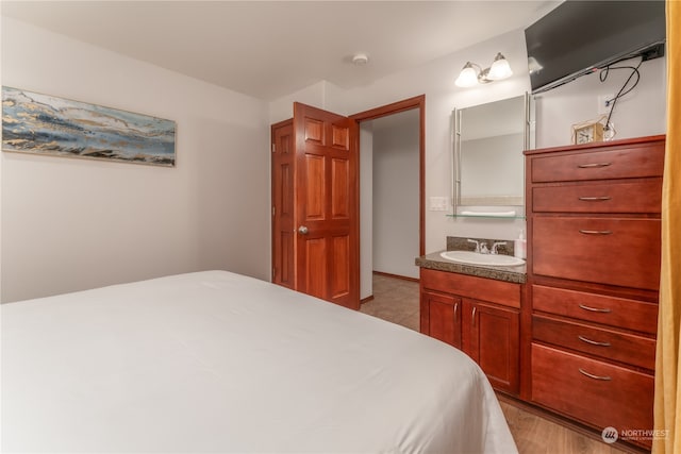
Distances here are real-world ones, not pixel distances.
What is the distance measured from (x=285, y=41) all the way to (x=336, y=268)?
2125 mm

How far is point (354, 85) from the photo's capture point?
318cm

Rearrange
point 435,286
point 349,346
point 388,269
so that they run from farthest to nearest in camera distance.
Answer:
1. point 388,269
2. point 435,286
3. point 349,346

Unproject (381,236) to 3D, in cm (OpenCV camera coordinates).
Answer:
(73, 17, 521)

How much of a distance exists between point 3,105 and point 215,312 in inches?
91.8

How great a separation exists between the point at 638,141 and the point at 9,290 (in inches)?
155

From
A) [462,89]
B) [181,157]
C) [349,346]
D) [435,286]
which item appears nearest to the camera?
[349,346]

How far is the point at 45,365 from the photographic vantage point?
83 cm

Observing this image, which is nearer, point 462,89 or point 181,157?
point 462,89

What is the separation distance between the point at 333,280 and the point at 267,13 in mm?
2336

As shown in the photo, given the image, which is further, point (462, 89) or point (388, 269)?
point (388, 269)

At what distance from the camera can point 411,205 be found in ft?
15.7

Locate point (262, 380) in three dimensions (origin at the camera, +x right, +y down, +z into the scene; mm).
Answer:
(-201, 394, 749)

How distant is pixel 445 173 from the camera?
2521 mm

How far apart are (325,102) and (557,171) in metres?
2.27

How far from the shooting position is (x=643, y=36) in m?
1.47

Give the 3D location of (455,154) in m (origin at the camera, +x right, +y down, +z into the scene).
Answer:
(0.96, -0.60, 2.43)

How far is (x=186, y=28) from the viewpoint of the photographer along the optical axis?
218 centimetres

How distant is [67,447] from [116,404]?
117 millimetres

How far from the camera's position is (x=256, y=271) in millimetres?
3607

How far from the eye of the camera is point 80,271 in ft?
7.76

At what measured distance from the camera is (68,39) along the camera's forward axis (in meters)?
2.28
